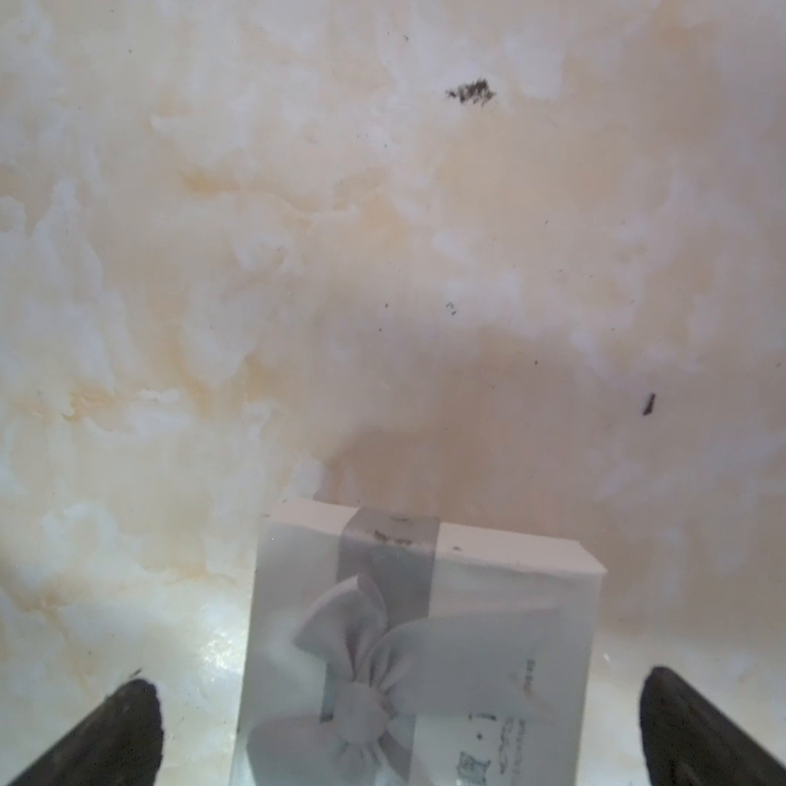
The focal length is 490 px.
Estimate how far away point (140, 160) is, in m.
0.154
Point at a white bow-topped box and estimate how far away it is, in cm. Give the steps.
Location: (415, 684)
Opposite edges: (243, 686), (581, 729)
Apparent span = sqrt((581 - 243)^2 + (729 - 686)^2) = 341 px
Physical span: about 6.9 cm
Distance from the camera = focal length * physical span / apparent span = 490 * 6.9 / 341 = 9.9 cm
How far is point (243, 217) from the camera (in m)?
0.150
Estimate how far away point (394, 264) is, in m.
0.145
